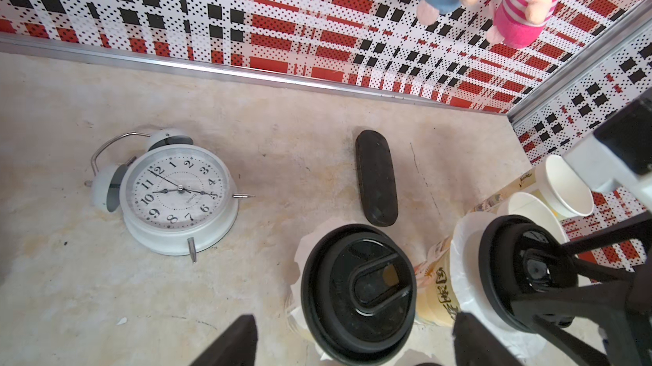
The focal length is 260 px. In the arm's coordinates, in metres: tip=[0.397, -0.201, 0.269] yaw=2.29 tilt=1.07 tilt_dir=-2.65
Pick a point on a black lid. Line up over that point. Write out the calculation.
Black lid: at (359, 276)
Going straight down, the gripper lands at: (269, 344)
Offset right in the picture ≈ 0.032 m
Offset up in the picture ≈ 0.034 m
Picture right, in the arm's axes = (cos(yaw), sin(yaw)) = (cos(2.29), sin(2.29)) = (-0.659, 0.752)
Picture up, in the arm's axes = (-sin(yaw), cos(yaw)) = (-0.752, -0.659)
Move = offset right × picture right + offset up × picture up = 0.032 × (-0.659, 0.752) + 0.034 × (-0.752, -0.659) = (-0.047, 0.002) m
New position = tip + move = (0.397, -0.201) + (-0.047, 0.002) = (0.350, -0.199) m
Length of the move = √((-0.047)² + 0.002²) = 0.047 m
Lined up before moving (within 0.02 m)? 0.047 ≥ 0.02, so no
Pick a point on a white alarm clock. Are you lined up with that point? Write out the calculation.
White alarm clock: at (172, 188)
Going straight down, the gripper lands at: (269, 344)
Offset right in the picture ≈ -0.132 m
Offset up in the picture ≈ 0.137 m
Picture right, in the arm's axes = (cos(yaw), sin(yaw)) = (cos(2.29), sin(2.29)) = (-0.659, 0.752)
Picture up, in the arm's axes = (-sin(yaw), cos(yaw)) = (-0.752, -0.659)
Move = offset right × picture right + offset up × picture up = -0.132 × (-0.659, 0.752) + 0.137 × (-0.752, -0.659) = (-0.016, -0.190) m
New position = tip + move = (0.397, -0.201) + (-0.016, -0.190) = (0.381, -0.391) m
Length of the move = √((-0.016)² + (-0.190)²) = 0.191 m
Lined up (within 0.02 m)? 0.191 ≥ 0.02, so no
